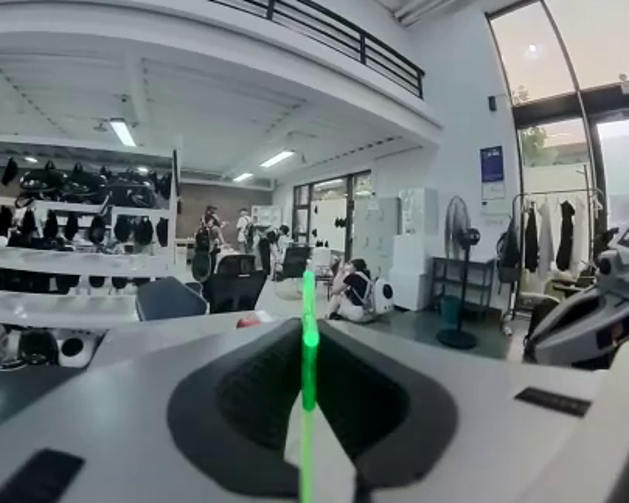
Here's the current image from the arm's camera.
depth gap the spot at column 330, row 163 vs the spot at column 101, row 118 ... 2.5 m
lens-to-spot at column 362, row 300 distance ... 2.9 m
extra depth of the spot at column 294, row 297 over the spot at column 115, row 124 ... 2.3 m
camera depth of the spot at column 319, row 90 ... 1.8 m
the spot at column 294, row 297 to the spot at column 115, row 124 dist ... 3.8 m
the spot at column 330, row 163 to the spot at column 101, row 118 dist ... 4.4 m
the spot at column 399, row 112 camera range ... 2.5 m
line length the spot at column 362, row 300 to the spot at column 399, row 112 ... 2.3 m
